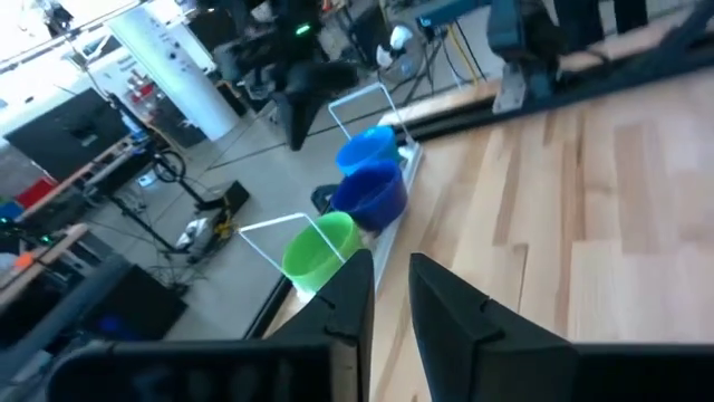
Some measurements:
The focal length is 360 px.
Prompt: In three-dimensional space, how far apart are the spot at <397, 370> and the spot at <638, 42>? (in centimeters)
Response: That's roughly 60.2 cm.

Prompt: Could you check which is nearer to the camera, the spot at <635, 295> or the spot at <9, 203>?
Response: It looks like the spot at <635, 295> is nearer.

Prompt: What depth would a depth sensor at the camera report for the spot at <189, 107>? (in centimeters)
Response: Approximately 503.8 cm.

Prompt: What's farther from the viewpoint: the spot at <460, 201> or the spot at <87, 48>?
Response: the spot at <87, 48>

